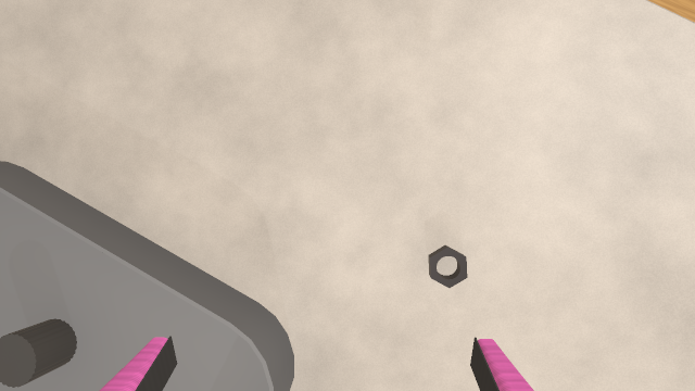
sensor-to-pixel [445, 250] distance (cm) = 20
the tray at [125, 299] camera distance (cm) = 23
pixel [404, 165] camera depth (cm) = 21
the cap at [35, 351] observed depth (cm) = 21
